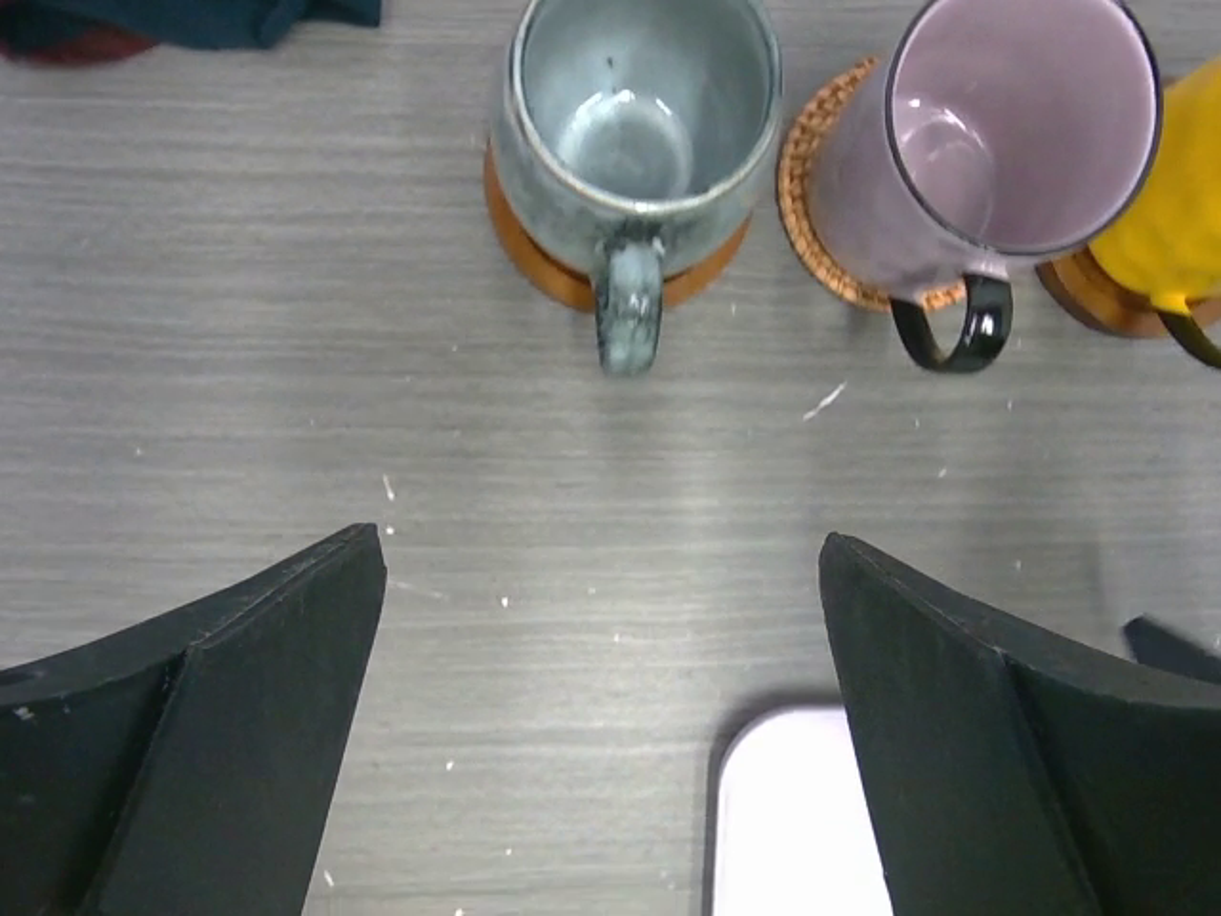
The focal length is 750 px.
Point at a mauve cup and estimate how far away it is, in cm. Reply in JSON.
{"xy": [985, 151], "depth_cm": 29.7}
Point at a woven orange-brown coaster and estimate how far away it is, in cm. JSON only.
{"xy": [821, 113], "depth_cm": 30.8}
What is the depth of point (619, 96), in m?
0.285
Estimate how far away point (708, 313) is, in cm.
31.3
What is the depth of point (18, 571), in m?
0.296
